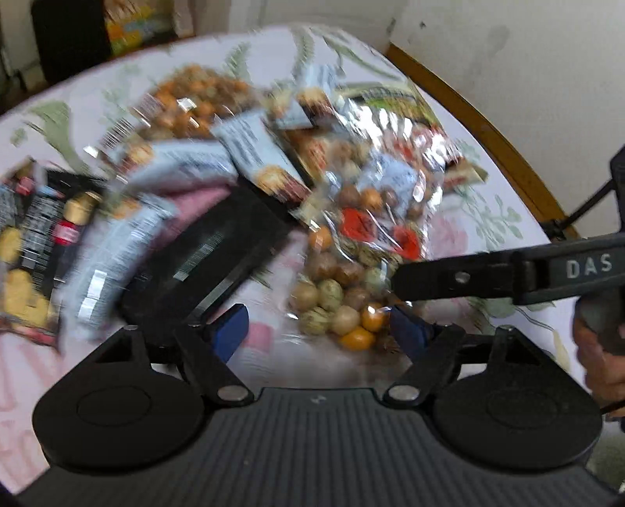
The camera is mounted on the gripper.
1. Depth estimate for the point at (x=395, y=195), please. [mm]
191mm
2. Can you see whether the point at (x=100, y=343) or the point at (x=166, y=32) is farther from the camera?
the point at (x=166, y=32)
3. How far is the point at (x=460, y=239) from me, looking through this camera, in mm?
229mm
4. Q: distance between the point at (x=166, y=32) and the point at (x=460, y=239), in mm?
1777mm
